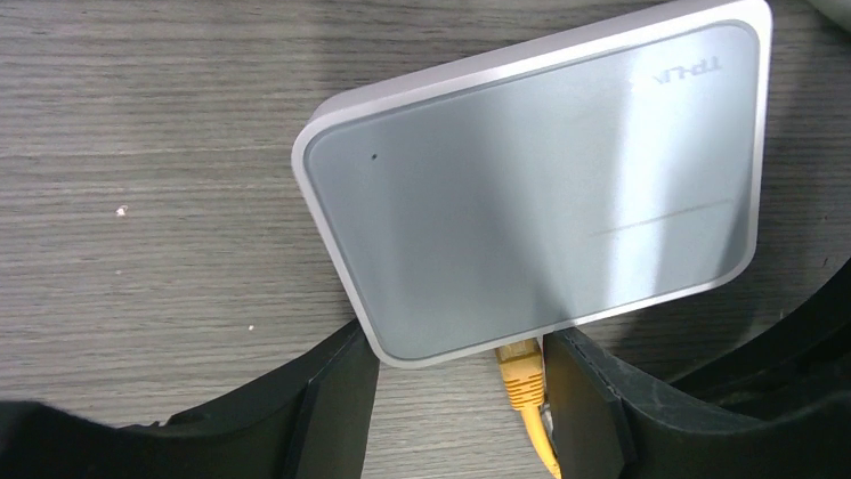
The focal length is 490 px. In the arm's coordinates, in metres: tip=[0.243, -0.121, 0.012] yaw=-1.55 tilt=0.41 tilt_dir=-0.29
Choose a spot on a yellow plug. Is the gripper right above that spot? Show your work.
Yellow plug: at (520, 356)
Going straight down, the gripper lands at: (458, 327)
Offset right in the image ≈ 0.018 m
Offset up in the image ≈ -0.005 m
Image right, in the arm's axes = (cos(yaw), sin(yaw)) = (cos(-1.55), sin(-1.55)) = (0.021, -1.000)
Image up, in the arm's axes = (-sin(yaw), cos(yaw)) = (1.000, 0.021)
Move = offset right × image right + offset up × image up = 0.018 × (0.021, -1.000) + (-0.005) × (1.000, 0.021) = (-0.005, -0.018) m
New position = tip + move = (0.243, -0.121) + (-0.005, -0.018) = (0.238, -0.139) m
Distance to move = √((-0.005)² + (-0.018)²) = 0.019 m
Lined up (within 0.02 m)? 0.019 < 0.02, so yes
